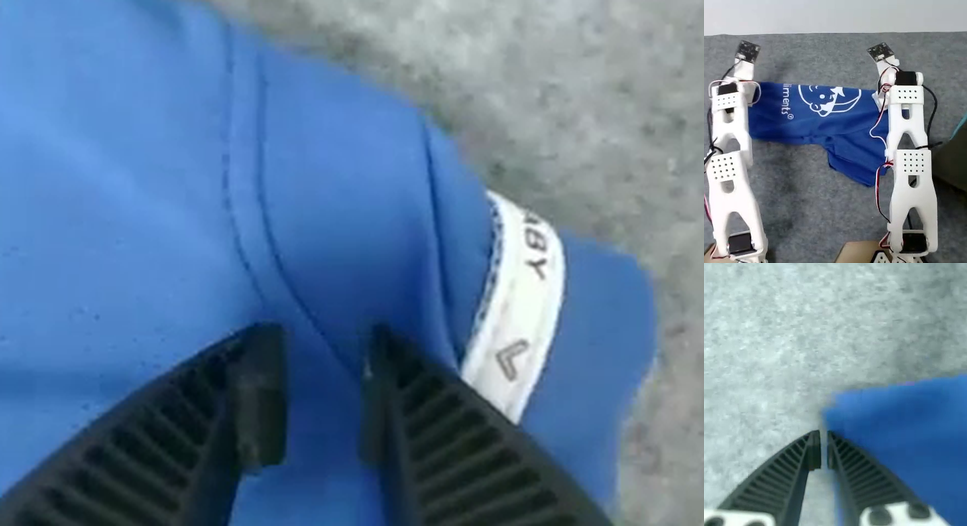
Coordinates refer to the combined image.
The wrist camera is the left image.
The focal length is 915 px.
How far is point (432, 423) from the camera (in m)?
0.108
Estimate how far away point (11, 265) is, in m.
0.118
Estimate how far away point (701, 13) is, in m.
0.128
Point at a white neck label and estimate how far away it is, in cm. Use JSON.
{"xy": [516, 307], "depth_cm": 12.3}
